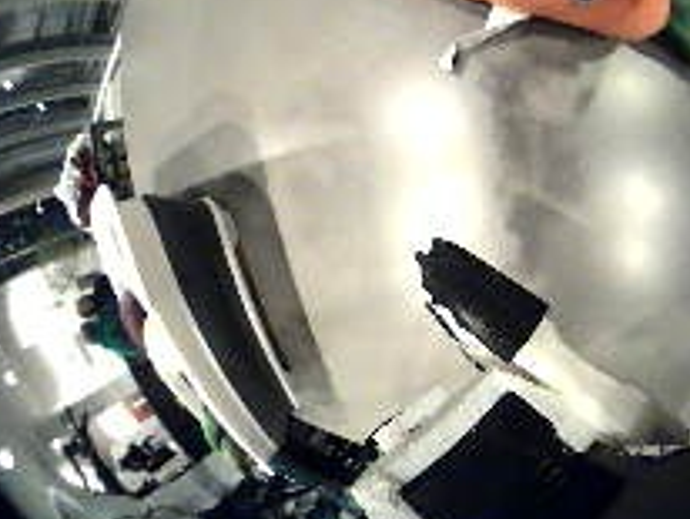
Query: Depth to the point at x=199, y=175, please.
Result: Somewhere near 28.4cm.
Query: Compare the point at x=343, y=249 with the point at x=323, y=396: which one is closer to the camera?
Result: The nearer one is the point at x=343, y=249.
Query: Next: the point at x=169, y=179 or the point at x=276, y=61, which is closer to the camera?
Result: I'd say the point at x=276, y=61.
